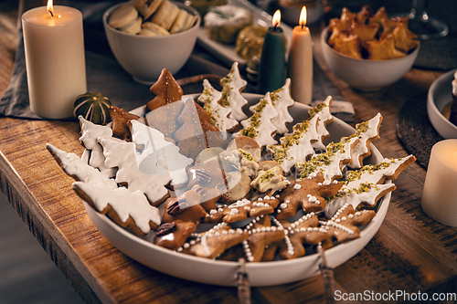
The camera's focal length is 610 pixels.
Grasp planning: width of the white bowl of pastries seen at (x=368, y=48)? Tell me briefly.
Close to 133mm.
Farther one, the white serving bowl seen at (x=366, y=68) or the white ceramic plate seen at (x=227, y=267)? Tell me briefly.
Probably the white serving bowl.
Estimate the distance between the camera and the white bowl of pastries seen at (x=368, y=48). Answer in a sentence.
That's 826mm.
